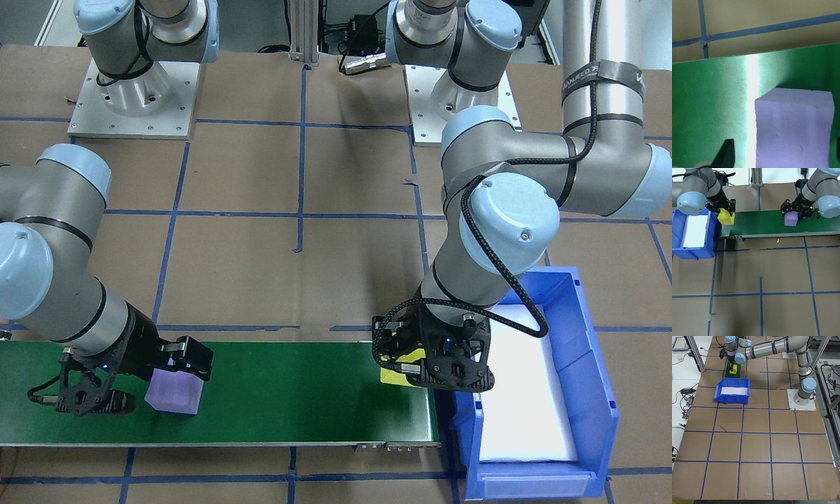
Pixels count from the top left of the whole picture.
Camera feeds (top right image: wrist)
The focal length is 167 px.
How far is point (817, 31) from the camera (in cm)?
22.6
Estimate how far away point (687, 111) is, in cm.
22.4
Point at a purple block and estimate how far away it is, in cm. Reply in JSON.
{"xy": [795, 128], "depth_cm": 12.7}
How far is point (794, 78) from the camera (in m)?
0.17
